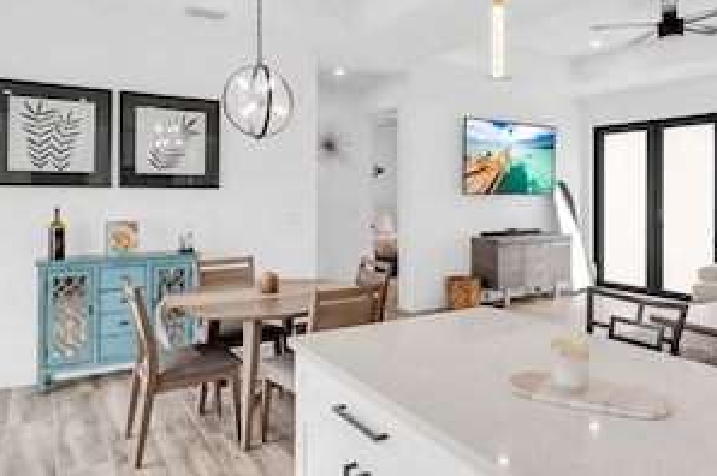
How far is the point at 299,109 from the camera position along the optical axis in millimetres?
4995

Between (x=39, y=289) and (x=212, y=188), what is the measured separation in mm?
1324

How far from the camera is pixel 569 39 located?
19.1 feet

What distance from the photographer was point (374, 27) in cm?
456

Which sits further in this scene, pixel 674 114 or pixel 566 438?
pixel 674 114

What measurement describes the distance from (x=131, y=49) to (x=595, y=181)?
5724 millimetres

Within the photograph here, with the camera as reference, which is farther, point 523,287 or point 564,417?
point 523,287

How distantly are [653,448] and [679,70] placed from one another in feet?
19.4

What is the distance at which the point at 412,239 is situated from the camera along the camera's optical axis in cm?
635

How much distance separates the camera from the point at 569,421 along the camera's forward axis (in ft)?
4.02

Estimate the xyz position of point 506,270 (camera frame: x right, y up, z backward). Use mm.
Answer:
(1675, -328, -6522)

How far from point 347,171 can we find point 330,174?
22cm

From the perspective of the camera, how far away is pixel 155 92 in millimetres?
4484

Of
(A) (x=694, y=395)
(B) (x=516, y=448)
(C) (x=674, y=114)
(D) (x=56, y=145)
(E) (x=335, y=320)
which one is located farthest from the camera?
(C) (x=674, y=114)

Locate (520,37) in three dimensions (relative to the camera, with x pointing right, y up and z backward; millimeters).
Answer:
(1686, 2062, -5798)

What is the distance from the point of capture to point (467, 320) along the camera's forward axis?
6.97 feet

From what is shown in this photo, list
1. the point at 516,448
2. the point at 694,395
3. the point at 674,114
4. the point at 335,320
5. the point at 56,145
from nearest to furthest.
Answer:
the point at 516,448, the point at 694,395, the point at 335,320, the point at 56,145, the point at 674,114

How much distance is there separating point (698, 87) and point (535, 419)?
634 cm

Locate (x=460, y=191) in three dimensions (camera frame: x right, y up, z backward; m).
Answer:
(1.19, 0.55, -6.62)

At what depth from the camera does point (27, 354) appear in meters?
4.23

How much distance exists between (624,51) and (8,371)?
6176 mm

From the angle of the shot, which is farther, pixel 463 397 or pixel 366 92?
pixel 366 92

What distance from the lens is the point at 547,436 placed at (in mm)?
1164
